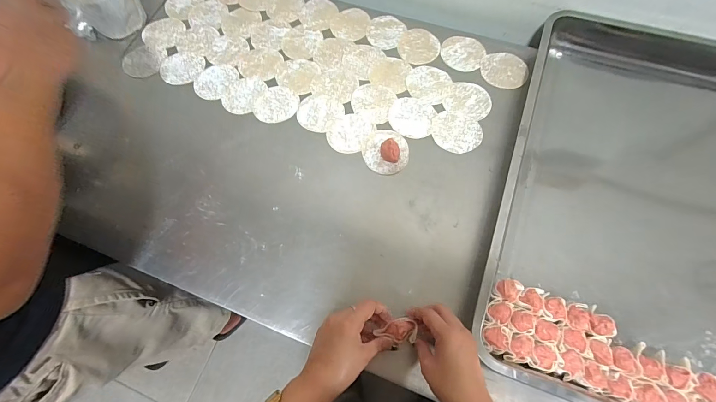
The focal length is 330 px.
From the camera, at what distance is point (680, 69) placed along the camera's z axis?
0.593 meters

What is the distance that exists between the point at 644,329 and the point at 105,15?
1.001 metres

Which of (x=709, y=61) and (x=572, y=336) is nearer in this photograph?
(x=572, y=336)

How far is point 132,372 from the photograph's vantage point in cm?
110.5

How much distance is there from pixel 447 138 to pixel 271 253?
332mm

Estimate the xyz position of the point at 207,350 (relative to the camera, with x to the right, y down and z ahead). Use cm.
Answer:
(-52.8, 52.4, 114.9)

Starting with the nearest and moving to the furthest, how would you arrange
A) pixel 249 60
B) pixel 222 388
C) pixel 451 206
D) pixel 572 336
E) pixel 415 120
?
1. pixel 572 336
2. pixel 451 206
3. pixel 415 120
4. pixel 249 60
5. pixel 222 388

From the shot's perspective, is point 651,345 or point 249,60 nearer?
point 651,345

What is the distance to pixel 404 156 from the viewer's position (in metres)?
0.527

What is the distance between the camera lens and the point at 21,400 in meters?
0.469

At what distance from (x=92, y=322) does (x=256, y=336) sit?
69.7 cm

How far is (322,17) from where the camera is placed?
642 millimetres

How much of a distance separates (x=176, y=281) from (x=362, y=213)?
0.290 m

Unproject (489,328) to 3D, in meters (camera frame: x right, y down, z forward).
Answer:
(0.164, 0.159, 0.407)

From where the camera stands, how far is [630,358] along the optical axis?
388mm

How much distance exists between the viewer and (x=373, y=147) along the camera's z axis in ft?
1.757

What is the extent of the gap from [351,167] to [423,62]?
0.809 ft

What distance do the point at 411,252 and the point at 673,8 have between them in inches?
22.89

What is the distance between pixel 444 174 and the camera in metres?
0.518

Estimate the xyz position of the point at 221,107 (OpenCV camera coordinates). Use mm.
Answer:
(-241, -166, 578)

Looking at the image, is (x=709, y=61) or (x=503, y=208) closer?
(x=503, y=208)

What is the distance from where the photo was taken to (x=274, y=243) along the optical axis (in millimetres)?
489

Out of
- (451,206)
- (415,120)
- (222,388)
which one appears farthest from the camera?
(222,388)
